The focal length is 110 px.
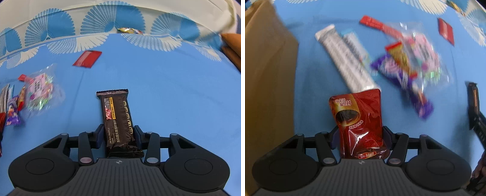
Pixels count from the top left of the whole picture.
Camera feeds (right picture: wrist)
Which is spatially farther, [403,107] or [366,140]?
[403,107]

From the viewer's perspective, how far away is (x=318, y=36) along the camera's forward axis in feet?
0.590

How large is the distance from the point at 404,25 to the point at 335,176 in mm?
273

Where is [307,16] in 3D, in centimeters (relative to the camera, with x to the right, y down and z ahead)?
(-12.9, -20.0, 18.3)

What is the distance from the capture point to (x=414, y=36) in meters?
0.192

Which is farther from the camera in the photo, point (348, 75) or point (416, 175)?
point (348, 75)

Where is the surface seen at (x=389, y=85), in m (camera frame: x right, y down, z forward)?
(0.045, -0.025, 0.180)

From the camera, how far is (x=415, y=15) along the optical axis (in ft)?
0.657

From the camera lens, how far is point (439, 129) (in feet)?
0.592

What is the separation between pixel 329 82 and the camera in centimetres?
17.5

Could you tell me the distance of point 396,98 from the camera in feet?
0.587

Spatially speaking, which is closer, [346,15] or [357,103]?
[357,103]

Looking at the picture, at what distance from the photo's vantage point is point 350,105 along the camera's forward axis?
13.1 cm

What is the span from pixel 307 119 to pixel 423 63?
22.8 cm

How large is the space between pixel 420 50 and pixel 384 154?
0.200m

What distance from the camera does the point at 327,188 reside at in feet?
0.122

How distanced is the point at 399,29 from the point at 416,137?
0.706 feet
